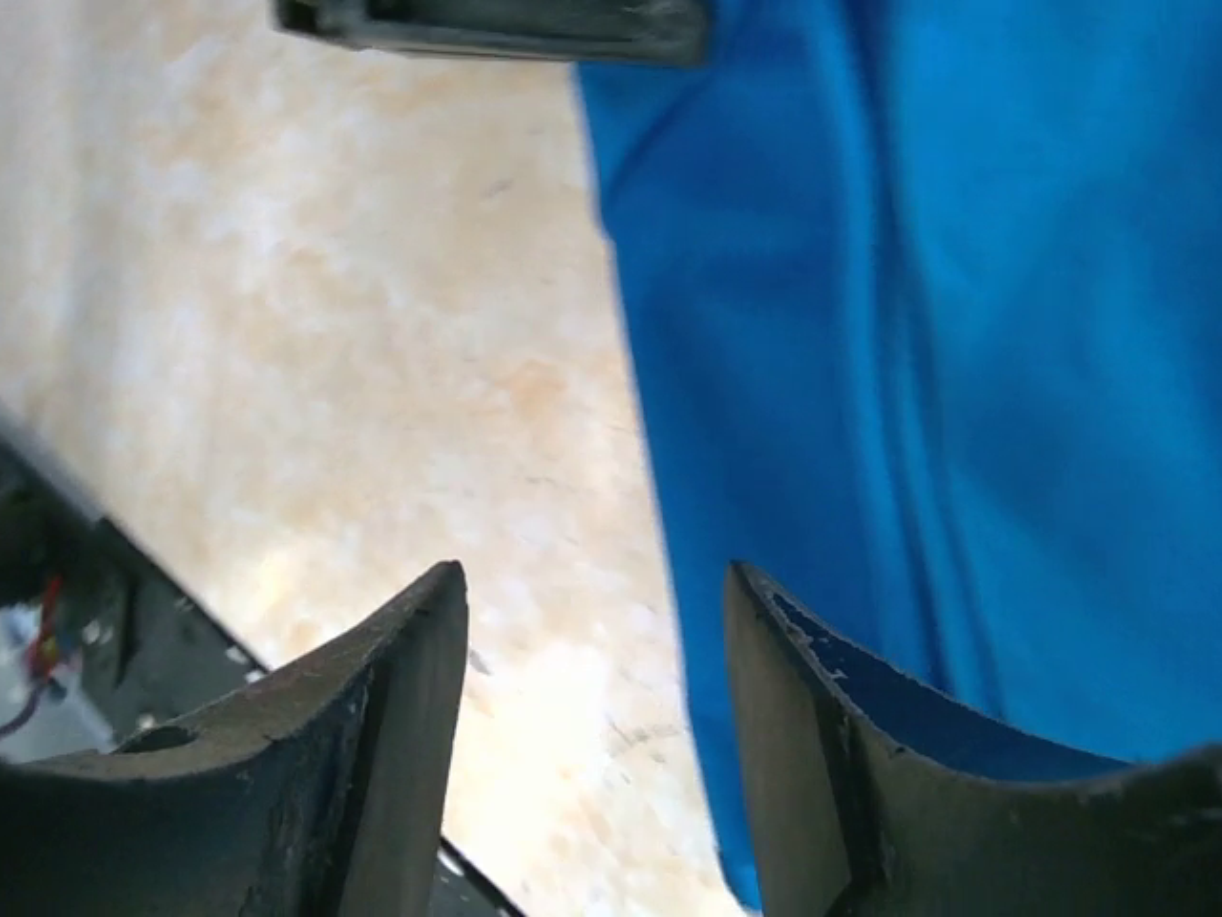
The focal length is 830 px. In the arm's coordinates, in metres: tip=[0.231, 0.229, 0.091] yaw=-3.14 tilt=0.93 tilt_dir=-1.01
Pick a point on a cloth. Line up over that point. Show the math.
Cloth: pixel (1018, 230)
Where the gripper would land: (773, 516)
Error right in the image ≈ 0.054 m
Error up in the image ≈ 0.067 m
Image right, in the arm's axes = (cos(yaw), sin(yaw)) = (cos(-3.14), sin(-3.14)) = (-1.000, -0.002)
Image up, in the arm's axes = (-sin(yaw), cos(yaw)) = (0.002, -1.000)
Move = error right × image right + error up × image up = 0.054 × (-1.000, -0.002) + 0.067 × (0.002, -1.000) = (-0.054, -0.067) m
New position = tip + move = (0.231, 0.229) + (-0.054, -0.067) = (0.177, 0.162) m
Distance to move = √((-0.054)² + (-0.067)²) = 0.086 m
Lined up to begin with (within 0.02 m)? 0.086 ≥ 0.02, so no
